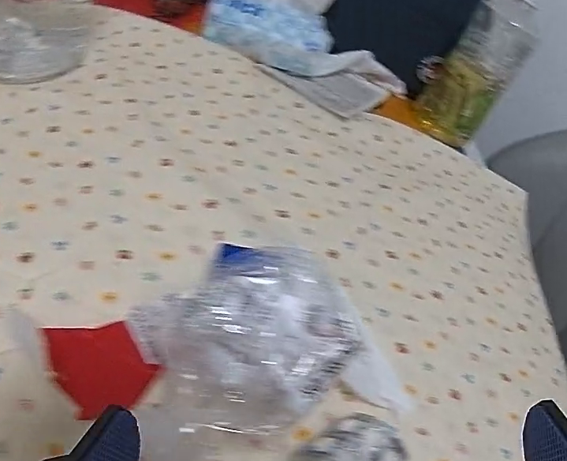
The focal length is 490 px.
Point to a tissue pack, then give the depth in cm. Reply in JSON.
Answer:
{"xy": [262, 20], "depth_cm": 49.2}

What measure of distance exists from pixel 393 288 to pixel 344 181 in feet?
0.378

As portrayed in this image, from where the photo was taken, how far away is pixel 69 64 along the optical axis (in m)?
0.370

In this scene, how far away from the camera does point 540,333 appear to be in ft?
1.226

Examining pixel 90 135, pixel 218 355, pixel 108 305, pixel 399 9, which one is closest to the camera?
pixel 218 355

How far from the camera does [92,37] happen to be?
431mm

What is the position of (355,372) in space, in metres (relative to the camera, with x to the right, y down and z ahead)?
(0.039, 0.077, 0.255)

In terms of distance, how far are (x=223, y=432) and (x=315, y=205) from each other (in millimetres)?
201

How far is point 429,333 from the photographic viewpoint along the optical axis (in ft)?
1.031

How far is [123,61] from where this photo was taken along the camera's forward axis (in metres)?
0.417

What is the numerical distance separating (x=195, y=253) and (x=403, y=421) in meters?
0.155

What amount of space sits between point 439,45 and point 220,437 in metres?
0.556

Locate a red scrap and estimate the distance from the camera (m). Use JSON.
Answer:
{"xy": [97, 367], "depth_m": 0.207}

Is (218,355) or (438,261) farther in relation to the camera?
(438,261)

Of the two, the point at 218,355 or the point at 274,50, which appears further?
the point at 274,50

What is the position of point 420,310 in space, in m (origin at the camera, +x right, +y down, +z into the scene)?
(0.096, 0.056, 0.329)

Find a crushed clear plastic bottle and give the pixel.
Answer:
[251, 347]

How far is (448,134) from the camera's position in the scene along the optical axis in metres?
0.588

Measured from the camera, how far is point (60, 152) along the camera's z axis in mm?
301

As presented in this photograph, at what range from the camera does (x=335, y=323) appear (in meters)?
0.202
